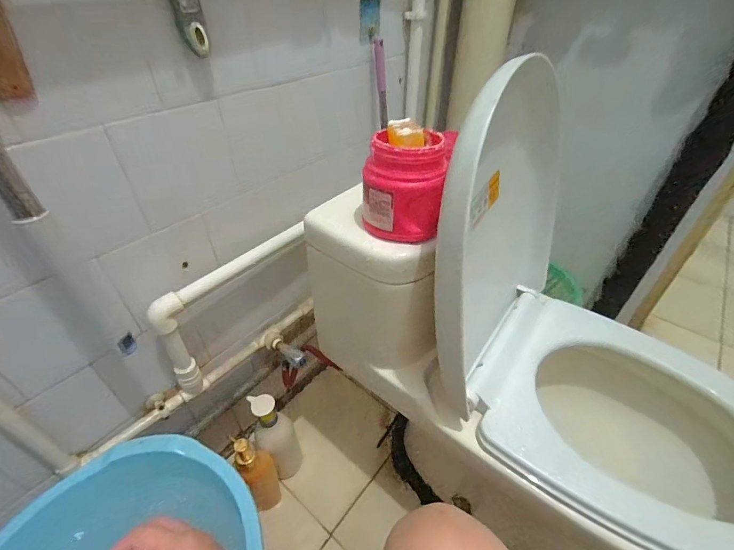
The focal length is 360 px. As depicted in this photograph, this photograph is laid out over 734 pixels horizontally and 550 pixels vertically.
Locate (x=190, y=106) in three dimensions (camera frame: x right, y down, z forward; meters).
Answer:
(-0.241, -0.229, 0.485)

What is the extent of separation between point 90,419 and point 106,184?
36.4cm

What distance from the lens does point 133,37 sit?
1.335 feet

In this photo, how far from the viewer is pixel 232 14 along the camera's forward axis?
46.7 centimetres

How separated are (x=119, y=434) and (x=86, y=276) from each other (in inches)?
11.35

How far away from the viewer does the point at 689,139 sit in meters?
0.743

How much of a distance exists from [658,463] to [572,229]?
0.643 metres

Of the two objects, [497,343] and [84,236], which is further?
[497,343]

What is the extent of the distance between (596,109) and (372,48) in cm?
59.7

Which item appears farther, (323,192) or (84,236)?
(323,192)

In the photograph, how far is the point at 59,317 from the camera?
1.525ft

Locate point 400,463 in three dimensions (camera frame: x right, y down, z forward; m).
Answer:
(0.081, 0.457, 0.861)

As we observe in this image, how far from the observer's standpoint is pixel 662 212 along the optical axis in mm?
844

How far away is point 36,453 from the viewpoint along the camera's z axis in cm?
50.3

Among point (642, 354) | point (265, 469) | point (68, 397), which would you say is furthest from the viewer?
point (265, 469)

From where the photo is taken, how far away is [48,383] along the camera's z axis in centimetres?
48.2

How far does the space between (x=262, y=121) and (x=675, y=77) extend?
81.3cm

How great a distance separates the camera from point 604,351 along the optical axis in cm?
62.8

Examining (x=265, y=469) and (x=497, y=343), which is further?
(x=265, y=469)

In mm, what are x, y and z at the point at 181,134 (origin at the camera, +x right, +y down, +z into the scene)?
(-256, -195, 493)

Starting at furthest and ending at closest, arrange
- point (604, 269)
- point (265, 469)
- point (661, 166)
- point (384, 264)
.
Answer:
1. point (604, 269)
2. point (661, 166)
3. point (265, 469)
4. point (384, 264)

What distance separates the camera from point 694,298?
1.327 metres

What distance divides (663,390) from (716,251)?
3.885 feet
